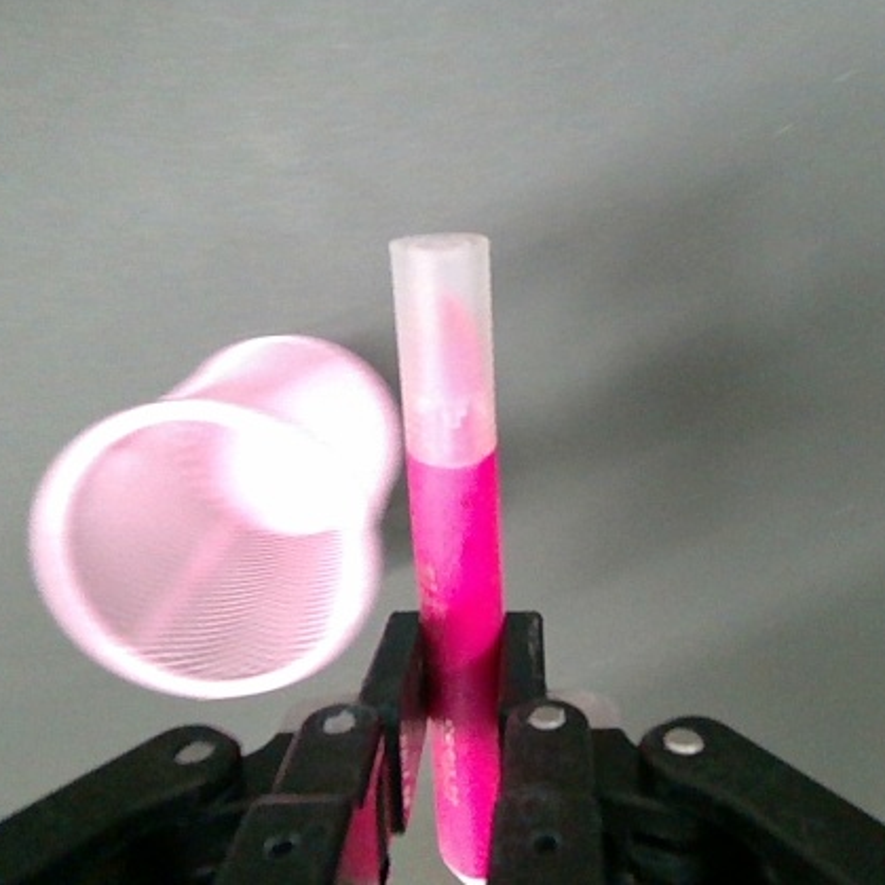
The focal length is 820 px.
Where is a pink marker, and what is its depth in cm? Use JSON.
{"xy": [442, 288], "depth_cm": 12.4}
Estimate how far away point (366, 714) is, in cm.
12.0
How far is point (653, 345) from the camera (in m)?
0.309
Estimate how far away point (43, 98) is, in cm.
28.0
